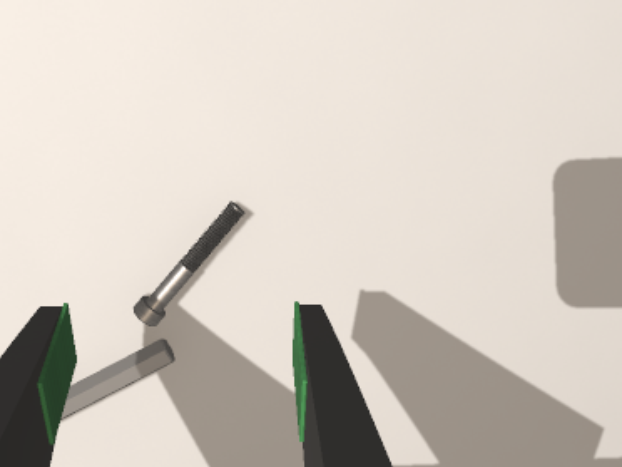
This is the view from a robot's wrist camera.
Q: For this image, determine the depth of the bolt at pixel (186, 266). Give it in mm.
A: 150 millimetres or so.
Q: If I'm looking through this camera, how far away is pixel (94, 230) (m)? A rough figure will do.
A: I'd say 0.15 metres.
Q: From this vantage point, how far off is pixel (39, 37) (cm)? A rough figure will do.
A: The camera is 14 centimetres from pixel (39, 37).
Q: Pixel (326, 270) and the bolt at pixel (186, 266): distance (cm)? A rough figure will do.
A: Straight line: 3 centimetres.
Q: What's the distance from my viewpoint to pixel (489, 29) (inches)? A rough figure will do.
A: Approximately 6 inches.
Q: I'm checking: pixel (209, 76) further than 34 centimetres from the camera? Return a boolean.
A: False
